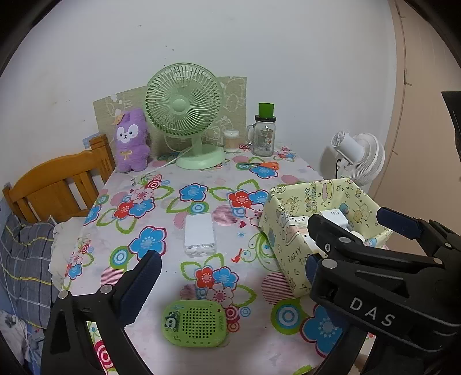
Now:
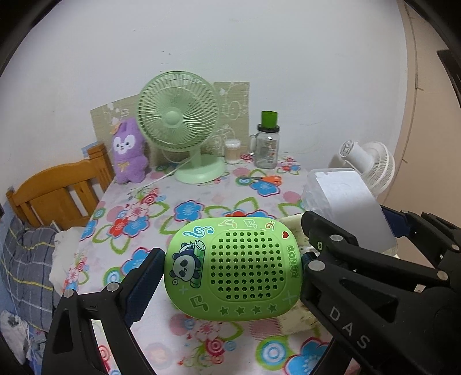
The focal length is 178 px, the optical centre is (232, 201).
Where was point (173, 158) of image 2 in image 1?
[175, 147]
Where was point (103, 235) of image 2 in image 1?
[107, 218]
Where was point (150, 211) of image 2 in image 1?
[155, 194]
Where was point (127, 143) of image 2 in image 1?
[130, 132]
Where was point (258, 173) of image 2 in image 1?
[256, 160]
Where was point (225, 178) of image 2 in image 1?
[226, 164]
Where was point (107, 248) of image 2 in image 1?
[112, 230]
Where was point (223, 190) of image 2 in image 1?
[225, 174]
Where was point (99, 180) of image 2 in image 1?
[99, 171]
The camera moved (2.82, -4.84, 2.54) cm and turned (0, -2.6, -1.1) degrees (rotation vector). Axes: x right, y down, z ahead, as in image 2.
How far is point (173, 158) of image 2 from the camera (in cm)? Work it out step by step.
Match in image 1: (175, 147)
Lens distortion: too large to triangulate
Depth by eye ≈ 63.3 cm
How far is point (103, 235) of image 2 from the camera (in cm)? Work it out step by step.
Match in image 1: (107, 218)
Lens distortion: too large to triangulate
Depth by eye ≈ 35.6 cm
